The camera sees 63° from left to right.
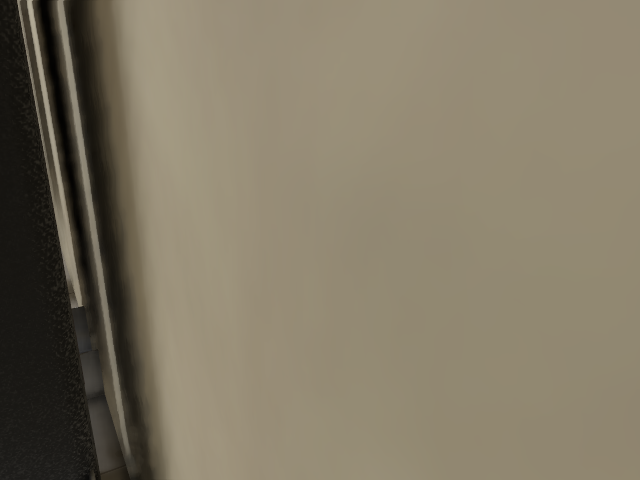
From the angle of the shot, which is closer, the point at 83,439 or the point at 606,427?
the point at 606,427

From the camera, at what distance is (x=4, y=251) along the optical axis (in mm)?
681

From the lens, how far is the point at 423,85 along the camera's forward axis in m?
0.158

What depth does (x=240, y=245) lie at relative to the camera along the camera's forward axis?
323 millimetres

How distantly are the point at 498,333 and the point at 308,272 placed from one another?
0.375 ft

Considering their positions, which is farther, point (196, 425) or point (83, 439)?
point (83, 439)

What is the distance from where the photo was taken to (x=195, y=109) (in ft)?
1.164

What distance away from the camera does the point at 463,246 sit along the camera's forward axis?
155mm

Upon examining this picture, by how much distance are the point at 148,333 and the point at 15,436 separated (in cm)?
29.2

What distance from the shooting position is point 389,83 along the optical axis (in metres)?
0.171

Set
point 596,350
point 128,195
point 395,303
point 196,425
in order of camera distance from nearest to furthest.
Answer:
point 596,350 < point 395,303 < point 196,425 < point 128,195

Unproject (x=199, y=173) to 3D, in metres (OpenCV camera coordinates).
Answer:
(-0.085, -0.047, 0.372)

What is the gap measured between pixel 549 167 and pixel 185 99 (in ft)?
0.983

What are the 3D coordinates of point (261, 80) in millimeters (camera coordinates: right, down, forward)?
(-29, -78, 256)

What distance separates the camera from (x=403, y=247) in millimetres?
180

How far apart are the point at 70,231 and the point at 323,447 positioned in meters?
1.747

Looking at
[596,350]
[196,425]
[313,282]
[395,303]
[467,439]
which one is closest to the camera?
[596,350]

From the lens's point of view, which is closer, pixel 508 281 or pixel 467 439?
pixel 508 281

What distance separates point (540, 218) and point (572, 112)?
26 millimetres

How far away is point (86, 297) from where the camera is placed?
1.652m

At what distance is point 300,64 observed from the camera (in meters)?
0.220

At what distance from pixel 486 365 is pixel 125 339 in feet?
2.902

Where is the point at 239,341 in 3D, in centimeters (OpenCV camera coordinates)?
(-5.5, 6.9, 35.8)
